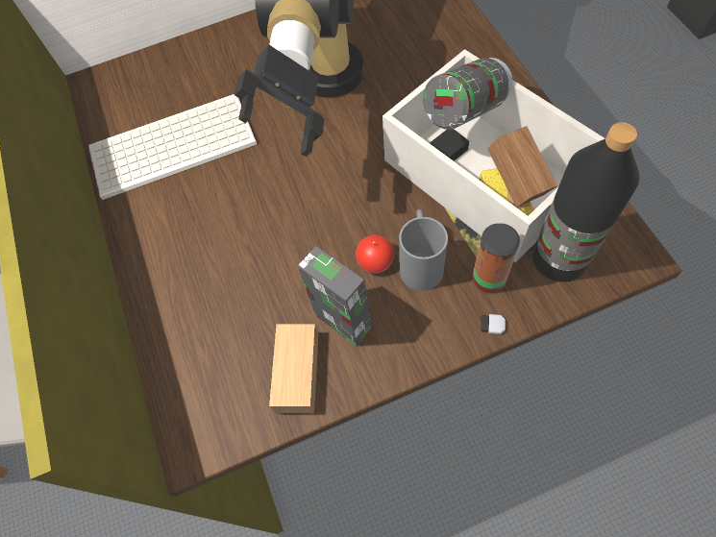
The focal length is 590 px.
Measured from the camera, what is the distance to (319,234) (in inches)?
39.75

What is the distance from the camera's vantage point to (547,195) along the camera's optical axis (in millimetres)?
1007

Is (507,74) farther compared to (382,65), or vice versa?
(382,65)

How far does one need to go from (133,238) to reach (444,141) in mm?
577

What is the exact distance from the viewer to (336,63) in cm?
110.4

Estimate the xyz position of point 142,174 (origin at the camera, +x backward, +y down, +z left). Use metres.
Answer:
(-1.079, -0.174, 0.397)

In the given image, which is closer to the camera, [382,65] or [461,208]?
[461,208]

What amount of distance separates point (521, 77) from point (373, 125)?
0.303 metres

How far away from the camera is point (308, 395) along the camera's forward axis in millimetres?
842

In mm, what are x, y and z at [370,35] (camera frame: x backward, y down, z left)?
(-1215, -484, -26)

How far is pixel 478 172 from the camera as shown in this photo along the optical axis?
1039 millimetres

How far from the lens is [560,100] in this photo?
2.198m

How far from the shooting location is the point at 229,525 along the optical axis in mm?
1619

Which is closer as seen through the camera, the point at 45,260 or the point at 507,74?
the point at 45,260

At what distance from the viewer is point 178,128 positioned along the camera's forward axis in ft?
3.668

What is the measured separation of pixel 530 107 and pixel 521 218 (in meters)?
0.231

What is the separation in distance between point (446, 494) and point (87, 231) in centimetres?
117.0
